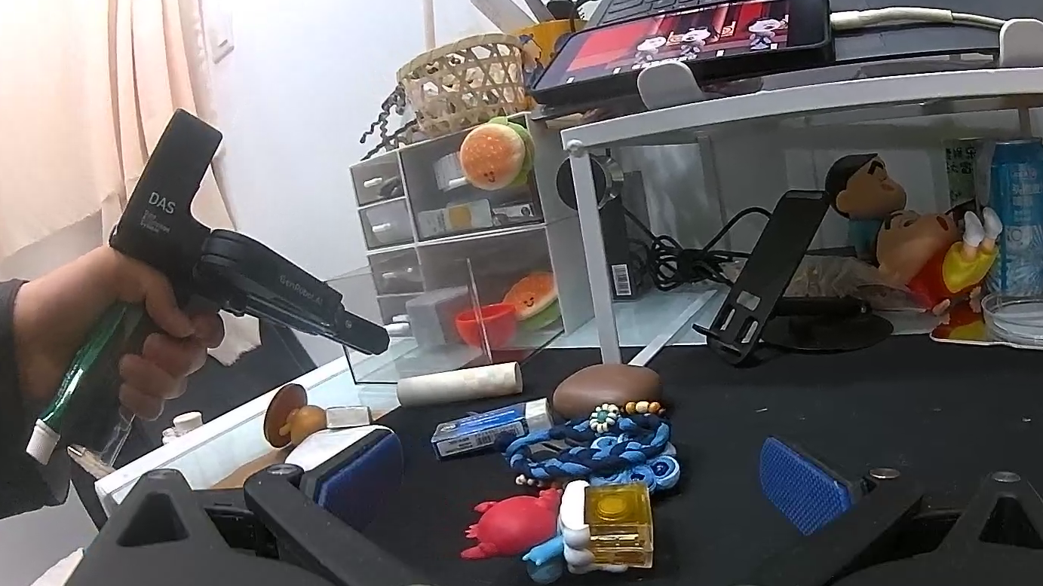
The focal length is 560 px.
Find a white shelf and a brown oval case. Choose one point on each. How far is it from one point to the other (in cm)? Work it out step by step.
White shelf: at (857, 104), depth ≈ 22.1 cm
Brown oval case: at (608, 386), depth ≈ 27.0 cm
Gap across the image ≈ 17.2 cm
Depth gap = 27.0 - 22.1 = 4.9 cm
Straight-line distance = √(gap across the image² + depth gap²) = √(17.2² + 4.9²) = 17.9 cm
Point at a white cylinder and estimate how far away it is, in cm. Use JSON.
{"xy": [461, 383], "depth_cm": 34.7}
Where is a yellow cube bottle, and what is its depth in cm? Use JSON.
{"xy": [620, 529], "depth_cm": 15.9}
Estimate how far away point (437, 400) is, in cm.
35.1
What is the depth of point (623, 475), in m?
0.205
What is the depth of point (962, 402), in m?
0.212
